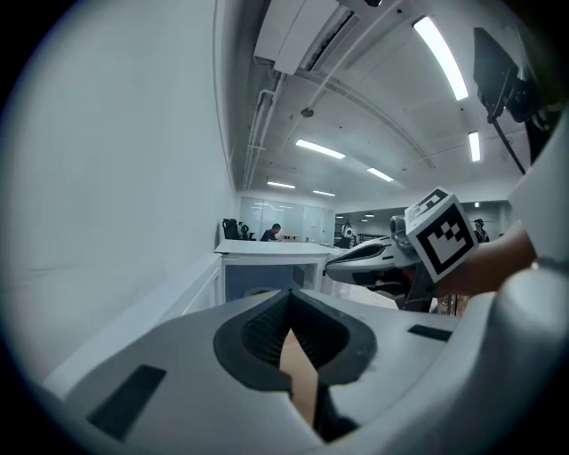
**Question:** Depth estimate for the point at 333,168, please. Answer in meters.
**Answer:** 4.57 m

**Question:** In the actual world, the point at 251,154 is how far from the point at 276,136, in meters?
**Answer:** 1.08 m

**Question:** Tell me the distance from the viewpoint to the point at 277,207. Answer in meters.
**Answer:** 5.22 m

